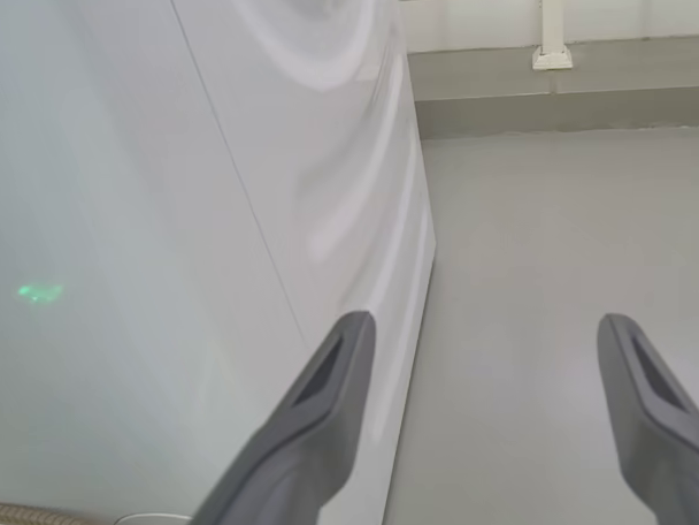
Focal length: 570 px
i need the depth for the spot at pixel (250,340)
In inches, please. 10.8
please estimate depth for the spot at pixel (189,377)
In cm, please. 28.4
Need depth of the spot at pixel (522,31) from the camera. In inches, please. 42.3
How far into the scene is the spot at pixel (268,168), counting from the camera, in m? 0.297
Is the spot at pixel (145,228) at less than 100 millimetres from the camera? nope
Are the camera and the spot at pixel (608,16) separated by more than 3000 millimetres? nope
